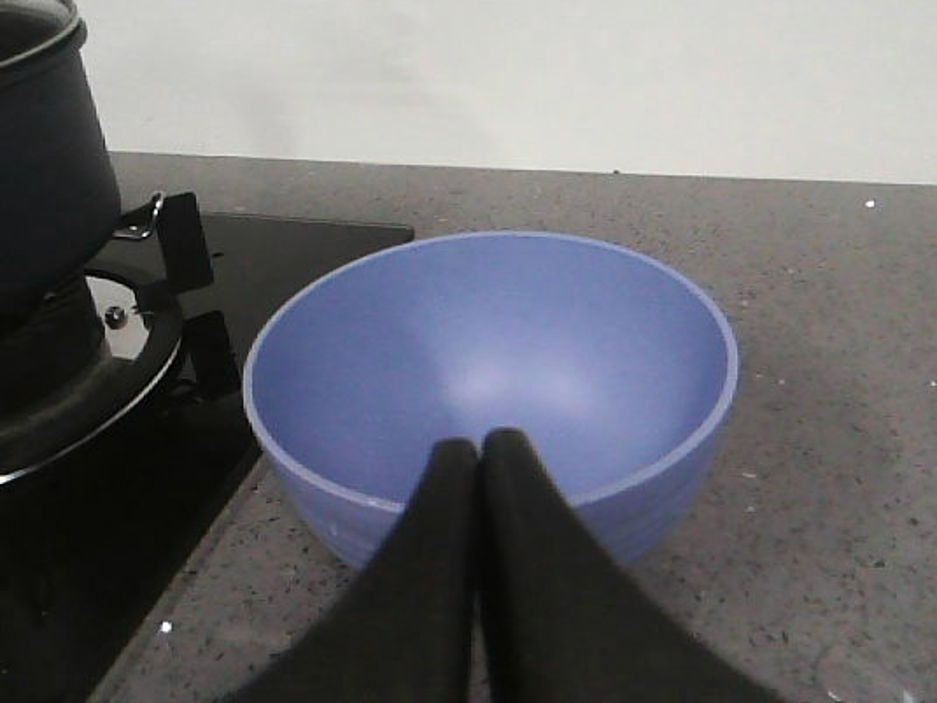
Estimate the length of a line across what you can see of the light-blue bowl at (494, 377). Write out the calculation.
Actual size ≈ 13.6 cm
Opposite edges: (244, 405), (736, 392)
Apparent size = √((736 − 244)² + (405 − 392)²) = 492 px
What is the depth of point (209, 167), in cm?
59.9
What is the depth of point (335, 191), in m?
0.55
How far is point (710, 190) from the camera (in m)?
0.52
